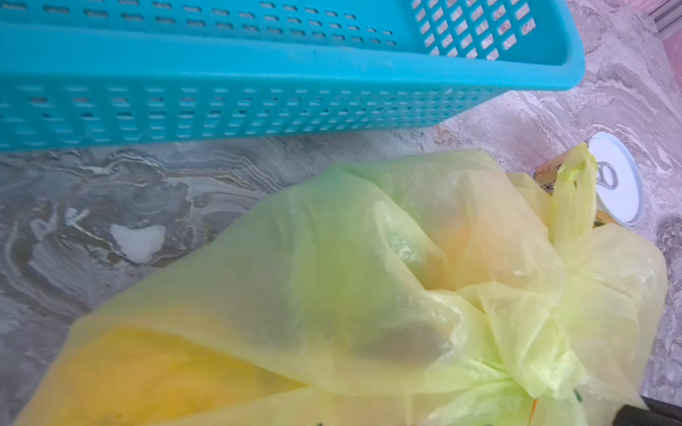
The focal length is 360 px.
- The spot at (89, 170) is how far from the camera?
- ~19.3 centimeters
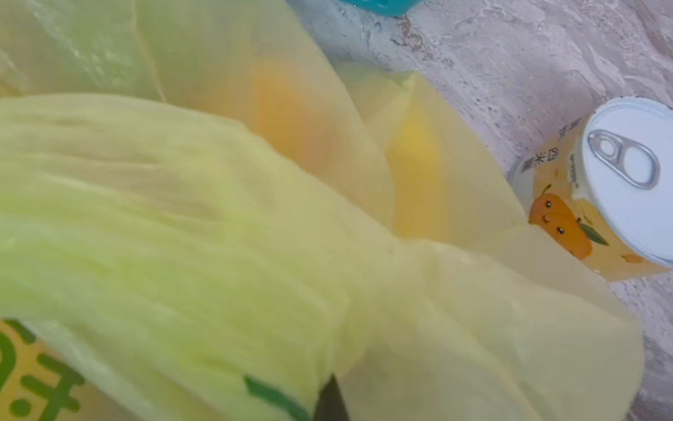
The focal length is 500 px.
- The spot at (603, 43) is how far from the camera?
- ~33.5 centimeters
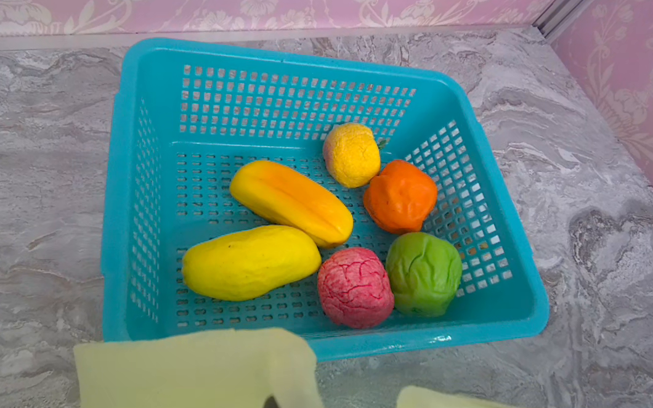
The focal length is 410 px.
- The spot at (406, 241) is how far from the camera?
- ~41.5 centimeters
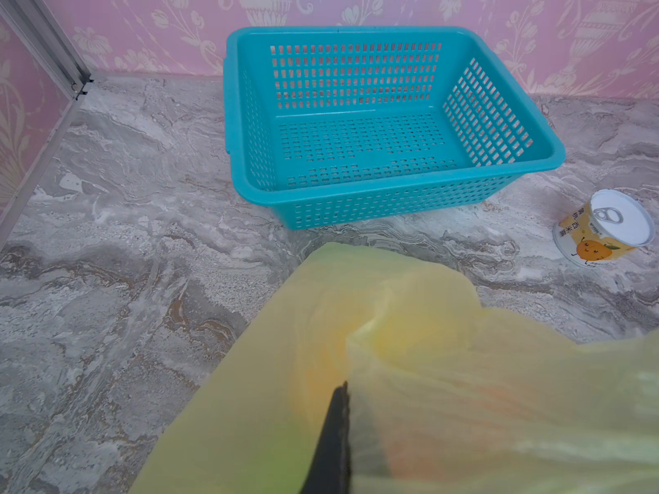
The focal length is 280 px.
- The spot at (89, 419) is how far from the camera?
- ~25.8 centimeters
